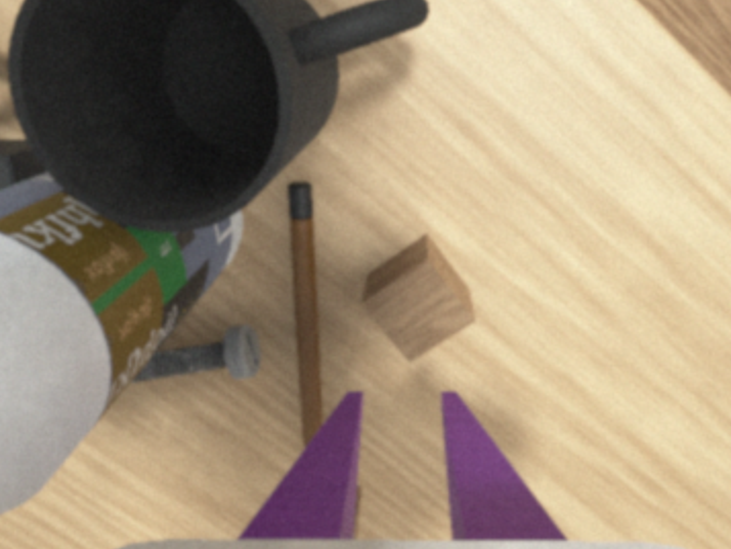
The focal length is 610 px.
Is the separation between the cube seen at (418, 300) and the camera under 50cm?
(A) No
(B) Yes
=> (B)
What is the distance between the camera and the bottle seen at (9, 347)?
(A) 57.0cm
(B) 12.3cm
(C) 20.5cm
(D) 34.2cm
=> (B)
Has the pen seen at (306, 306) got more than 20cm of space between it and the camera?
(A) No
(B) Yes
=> (B)
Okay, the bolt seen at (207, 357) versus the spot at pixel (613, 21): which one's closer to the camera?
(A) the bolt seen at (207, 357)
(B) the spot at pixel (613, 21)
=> (B)
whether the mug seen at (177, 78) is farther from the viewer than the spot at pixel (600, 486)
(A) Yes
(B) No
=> (B)
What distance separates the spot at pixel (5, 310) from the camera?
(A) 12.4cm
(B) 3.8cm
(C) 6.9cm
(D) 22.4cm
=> (A)
